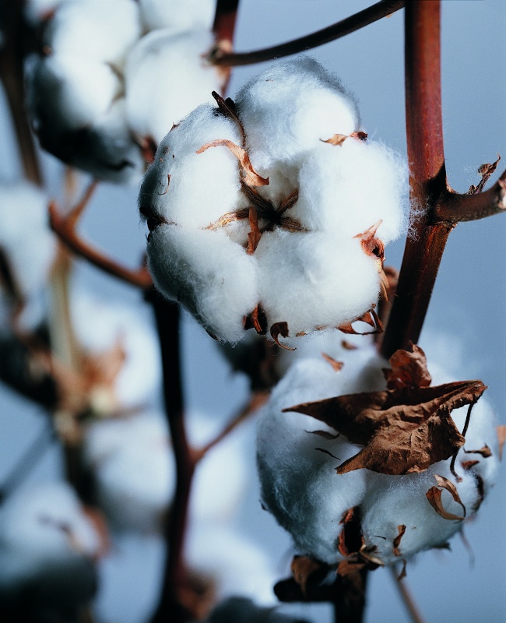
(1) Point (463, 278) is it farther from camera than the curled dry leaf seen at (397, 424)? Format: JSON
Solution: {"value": true}
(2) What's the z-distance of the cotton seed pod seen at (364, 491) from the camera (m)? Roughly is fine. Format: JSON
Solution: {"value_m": 0.31}
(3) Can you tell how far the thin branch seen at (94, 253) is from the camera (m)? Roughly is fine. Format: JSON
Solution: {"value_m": 0.42}
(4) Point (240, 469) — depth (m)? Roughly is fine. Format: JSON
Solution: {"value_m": 0.56}
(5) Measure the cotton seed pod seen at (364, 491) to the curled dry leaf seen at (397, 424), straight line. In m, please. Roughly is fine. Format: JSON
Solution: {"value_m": 0.03}
